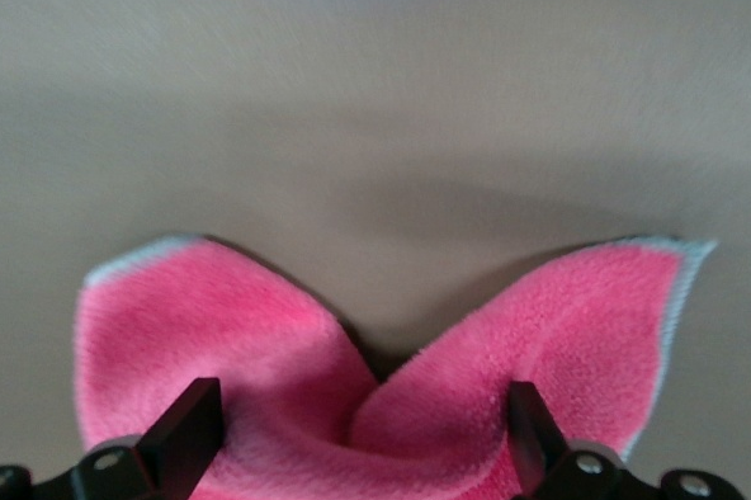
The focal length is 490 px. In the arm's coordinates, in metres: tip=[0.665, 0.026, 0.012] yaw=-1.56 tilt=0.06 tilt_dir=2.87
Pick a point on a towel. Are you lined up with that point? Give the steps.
Towel: pixel (374, 416)
Going straight down, the gripper lands at: (369, 392)
Error right in the image ≈ 0.002 m
Error up in the image ≈ -0.003 m
Image right, in the arm's axes = (cos(yaw), sin(yaw)) = (cos(-1.56), sin(-1.56)) = (0.011, -1.000)
Image up, in the arm's axes = (-sin(yaw), cos(yaw)) = (1.000, 0.011)
Move = error right × image right + error up × image up = 0.002 × (0.011, -1.000) + (-0.003) × (1.000, 0.011) = (-0.003, -0.002) m
Goal = tip + move = (0.665, 0.026) + (-0.003, -0.002) = (0.662, 0.024) m
Distance to move = √((-0.003)² + (-0.002)²) = 0.004 m
Lined up (within 0.02 m)? 0.004 < 0.02, so yes
